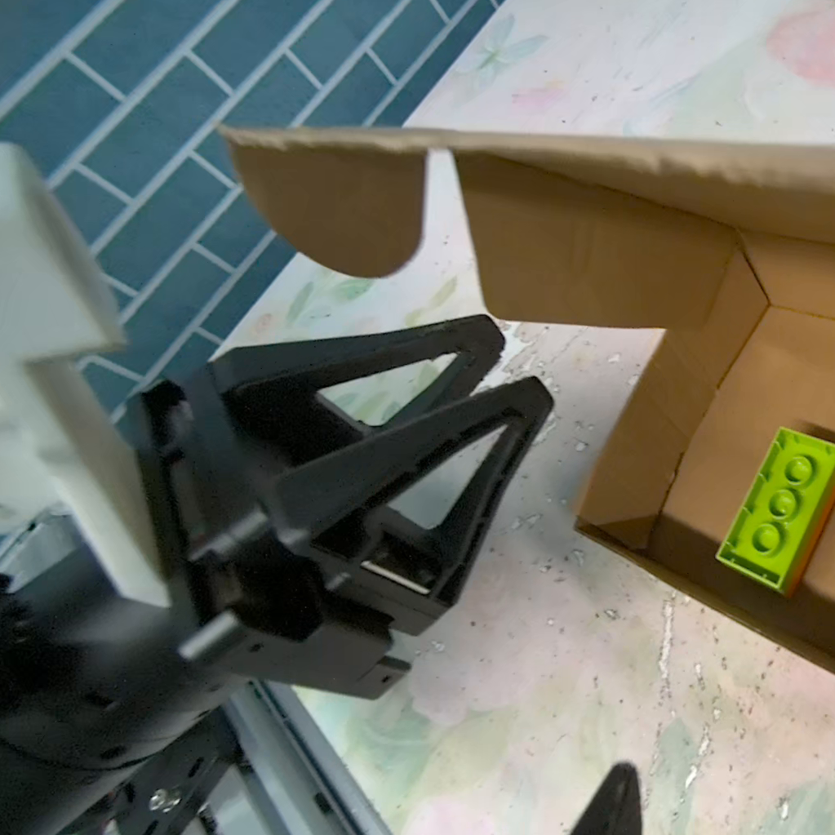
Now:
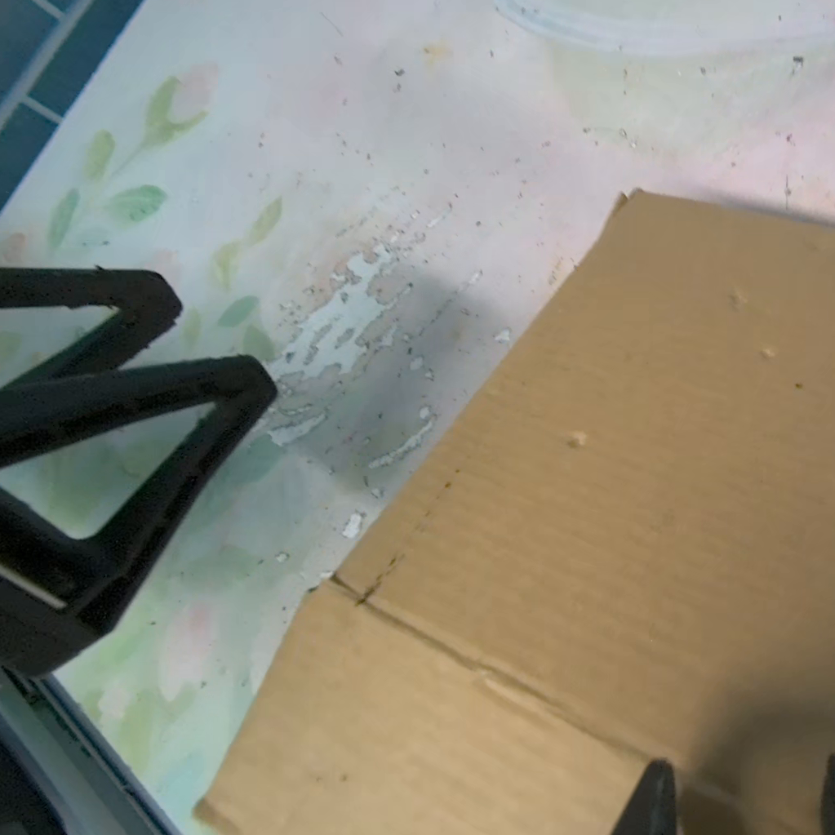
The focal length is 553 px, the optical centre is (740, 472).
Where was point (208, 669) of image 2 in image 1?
hidden
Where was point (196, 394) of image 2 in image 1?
moved
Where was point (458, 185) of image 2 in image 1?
hidden
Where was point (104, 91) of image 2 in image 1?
hidden
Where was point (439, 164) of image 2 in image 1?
hidden
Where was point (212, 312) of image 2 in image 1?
hidden
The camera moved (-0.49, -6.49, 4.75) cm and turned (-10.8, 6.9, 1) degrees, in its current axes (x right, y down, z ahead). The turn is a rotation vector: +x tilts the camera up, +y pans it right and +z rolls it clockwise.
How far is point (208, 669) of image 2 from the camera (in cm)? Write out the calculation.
In image 1: hidden, so can't triangulate
Depth by eye ≈ 26.4 cm
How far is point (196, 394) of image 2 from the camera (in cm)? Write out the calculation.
In image 1: it moved, so can't triangulate
Depth by eye ≈ 15.5 cm
